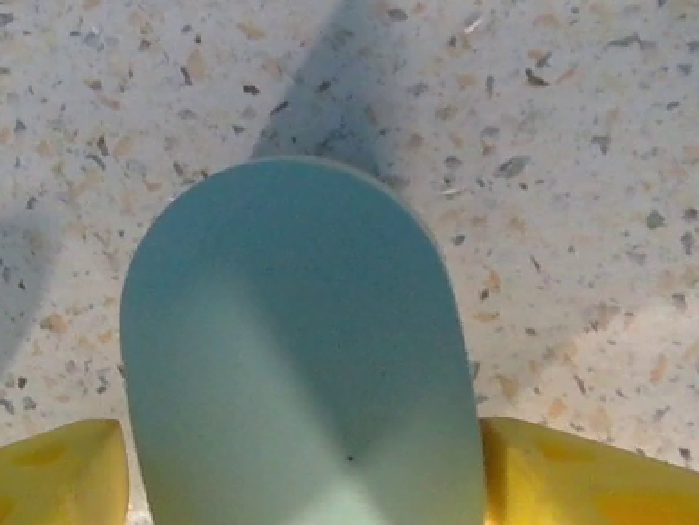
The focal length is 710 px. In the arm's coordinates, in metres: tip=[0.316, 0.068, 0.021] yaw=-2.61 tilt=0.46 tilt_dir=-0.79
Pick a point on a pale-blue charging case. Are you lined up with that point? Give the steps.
Pale-blue charging case: at (293, 365)
Where the gripper would land: (297, 455)
Gap right in the picture ≈ 0.003 m
Gap up in the picture ≈ 0.018 m
Picture right, in the arm's axes = (cos(yaw), sin(yaw)) = (cos(-2.61), sin(-2.61)) = (-0.862, -0.507)
Picture up, in the arm's axes = (-sin(yaw), cos(yaw)) = (0.507, -0.862)
Move = gap right × picture right + gap up × picture up = 0.003 × (-0.862, -0.507) + 0.018 × (0.507, -0.862) = (0.007, -0.017) m
New position = tip + move = (0.316, 0.068) + (0.007, -0.017) = (0.323, 0.051) m
Length of the move = √(0.007² + (-0.017)²) = 0.018 m
Lined up (within 0.02 m)? 0.018 < 0.02, so yes
